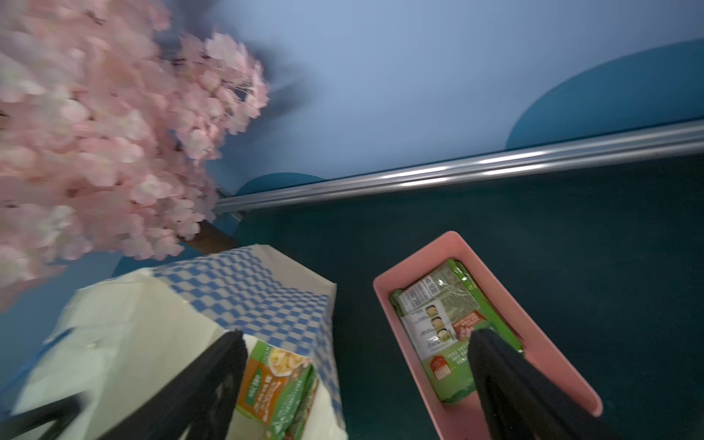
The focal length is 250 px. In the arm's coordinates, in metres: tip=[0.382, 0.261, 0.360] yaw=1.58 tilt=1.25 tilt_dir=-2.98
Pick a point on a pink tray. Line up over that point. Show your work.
Pink tray: pixel (458, 419)
Spot straight below the gripper: (465, 430)
Error right in the picture ~ -0.004 m
Error up in the picture ~ 0.010 m
Picture right, in the arm's axes = (cos(yaw), sin(yaw)) = (cos(1.58), sin(1.58)) = (-0.009, 1.000)
Picture up, in the arm's axes = (-sin(yaw), cos(yaw)) = (-1.000, -0.009)
Move = error right * picture right + error up * picture up = -0.004 * (-0.009, 1.000) + 0.010 * (-1.000, -0.009) = (-0.010, -0.004) m
Target = tip + move = (0.382, 0.261) + (-0.010, -0.004) = (0.372, 0.257) m
Distance to move = sqrt((-0.010)**2 + (-0.004)**2) = 0.011 m
Lined up before the move (within 0.02 m)? 0.011 < 0.02, so yes
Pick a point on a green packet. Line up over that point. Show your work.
Green packet: pixel (443, 307)
Spot straight below the gripper: (465, 430)
Error right in the picture ~ 0.012 m (measured parallel to the ground, though from here the point appears left of the landing spot)
Error up in the picture ~ 0.144 m
Picture right, in the arm's axes = (cos(yaw), sin(yaw)) = (cos(1.58), sin(1.58)) = (-0.009, 1.000)
Picture up, in the arm's axes = (-sin(yaw), cos(yaw)) = (-1.000, -0.009)
Move = error right * picture right + error up * picture up = 0.012 * (-0.009, 1.000) + 0.144 * (-1.000, -0.009) = (-0.144, 0.011) m
Target = tip + move = (0.382, 0.261) + (-0.144, 0.011) = (0.238, 0.272) m
Distance to move = sqrt((-0.144)**2 + 0.011**2) = 0.144 m
Lined up before the move (within 0.02 m)? 0.144 >= 0.02, so no
